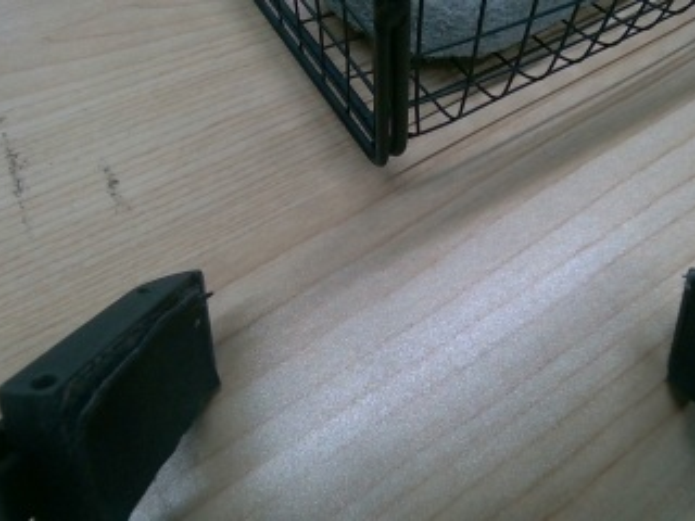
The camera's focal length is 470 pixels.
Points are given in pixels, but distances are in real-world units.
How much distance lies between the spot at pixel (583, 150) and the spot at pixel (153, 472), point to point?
About 11.8 centimetres apart.

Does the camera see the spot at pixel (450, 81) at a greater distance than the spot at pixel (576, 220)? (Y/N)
Y

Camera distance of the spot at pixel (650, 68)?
13.0 centimetres, roughly.

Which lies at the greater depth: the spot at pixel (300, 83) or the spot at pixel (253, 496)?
The spot at pixel (300, 83) is further away.

